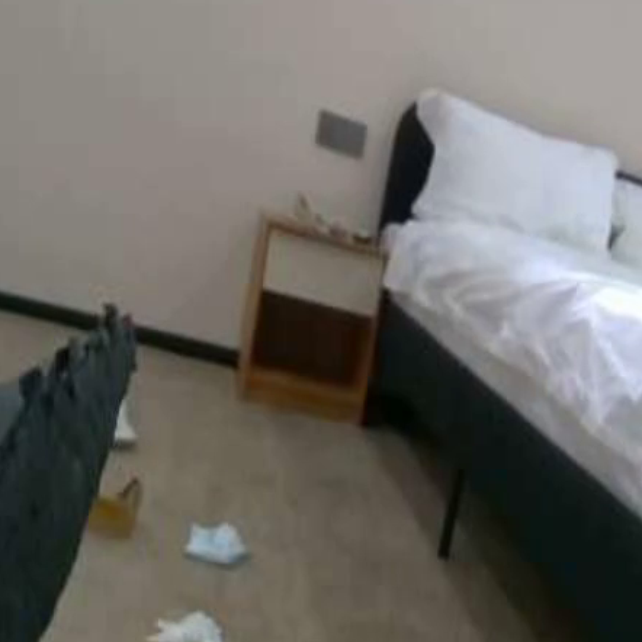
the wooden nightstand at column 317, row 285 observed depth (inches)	88
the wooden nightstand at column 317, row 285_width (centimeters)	42
